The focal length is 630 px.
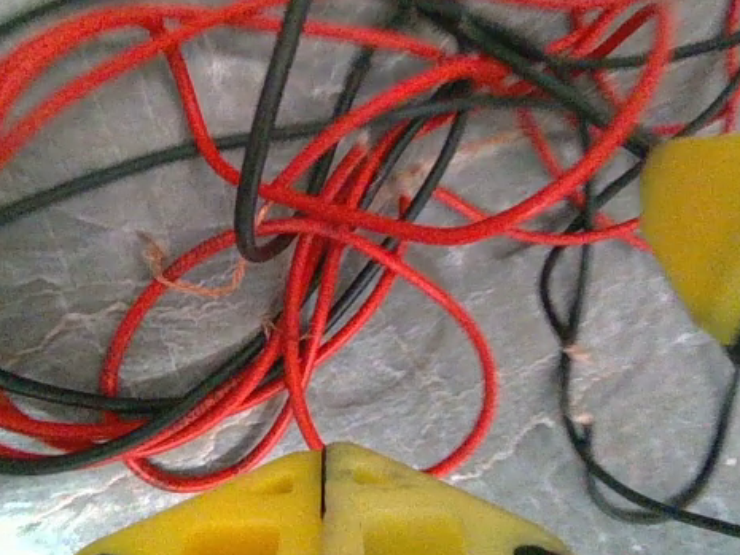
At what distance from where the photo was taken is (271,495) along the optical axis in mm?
76

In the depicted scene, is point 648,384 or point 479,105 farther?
point 648,384

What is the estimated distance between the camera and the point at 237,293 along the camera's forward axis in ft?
0.466

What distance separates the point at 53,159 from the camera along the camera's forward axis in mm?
120

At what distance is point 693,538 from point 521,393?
0.102 metres

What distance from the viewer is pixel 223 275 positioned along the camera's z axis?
140 mm

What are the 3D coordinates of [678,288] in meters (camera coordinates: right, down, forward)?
(0.051, 0.002, 0.106)

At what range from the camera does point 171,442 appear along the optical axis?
5.27 inches

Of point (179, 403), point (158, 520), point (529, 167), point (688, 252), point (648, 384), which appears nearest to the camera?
point (158, 520)

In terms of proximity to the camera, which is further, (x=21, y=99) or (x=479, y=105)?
(x=479, y=105)

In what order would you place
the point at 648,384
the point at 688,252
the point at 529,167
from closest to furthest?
the point at 688,252
the point at 529,167
the point at 648,384

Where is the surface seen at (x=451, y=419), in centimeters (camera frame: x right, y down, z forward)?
(2.2, 3.9, 17.5)

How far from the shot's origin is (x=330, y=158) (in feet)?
0.483

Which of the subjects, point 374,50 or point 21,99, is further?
point 374,50

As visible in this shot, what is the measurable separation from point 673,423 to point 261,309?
0.510 feet

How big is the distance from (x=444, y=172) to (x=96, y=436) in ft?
0.344

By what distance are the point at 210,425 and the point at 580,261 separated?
0.391 ft

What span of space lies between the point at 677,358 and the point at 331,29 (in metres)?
0.161

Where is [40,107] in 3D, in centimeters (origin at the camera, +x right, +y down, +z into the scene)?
(-6.3, -3.3, 11.4)

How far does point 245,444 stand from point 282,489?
7.3 cm

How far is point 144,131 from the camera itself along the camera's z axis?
5.05 inches

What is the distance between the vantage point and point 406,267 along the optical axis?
14.9 cm

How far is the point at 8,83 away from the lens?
10.2cm
